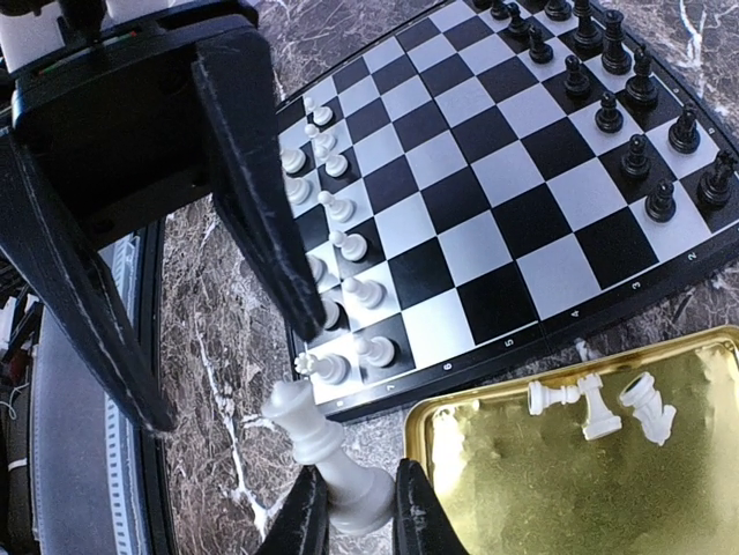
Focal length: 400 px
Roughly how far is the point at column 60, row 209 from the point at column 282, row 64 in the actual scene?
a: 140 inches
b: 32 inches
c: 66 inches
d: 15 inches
d: 15 inches
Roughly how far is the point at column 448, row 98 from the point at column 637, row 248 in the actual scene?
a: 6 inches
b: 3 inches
a: 6 inches
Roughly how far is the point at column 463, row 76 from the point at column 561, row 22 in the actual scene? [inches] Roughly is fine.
3 inches
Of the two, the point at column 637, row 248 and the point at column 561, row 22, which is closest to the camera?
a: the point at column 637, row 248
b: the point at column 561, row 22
a: the point at column 637, row 248
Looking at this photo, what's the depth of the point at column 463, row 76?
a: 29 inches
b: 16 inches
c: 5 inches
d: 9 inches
d: 9 inches
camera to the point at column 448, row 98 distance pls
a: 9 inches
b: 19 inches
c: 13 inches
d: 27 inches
a: 9 inches
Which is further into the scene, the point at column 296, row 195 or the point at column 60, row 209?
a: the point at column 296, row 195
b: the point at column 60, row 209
a: the point at column 296, row 195
